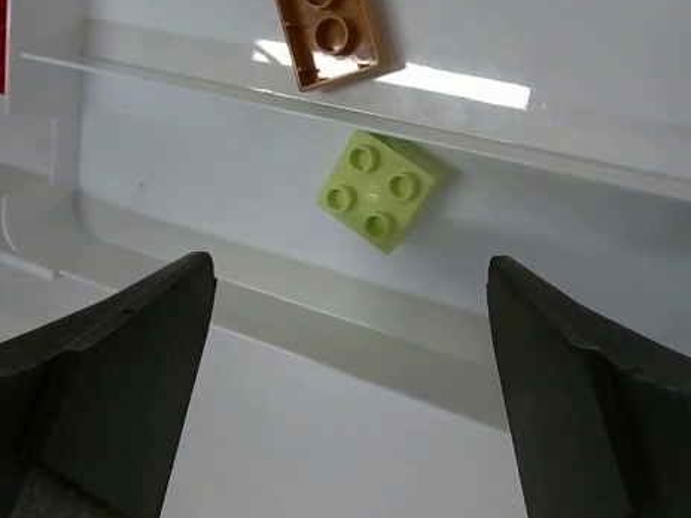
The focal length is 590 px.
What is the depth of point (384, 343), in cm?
21.5
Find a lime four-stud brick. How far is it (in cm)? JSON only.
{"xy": [381, 186], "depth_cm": 19.2}
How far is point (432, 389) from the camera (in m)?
0.195
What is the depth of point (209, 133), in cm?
23.4
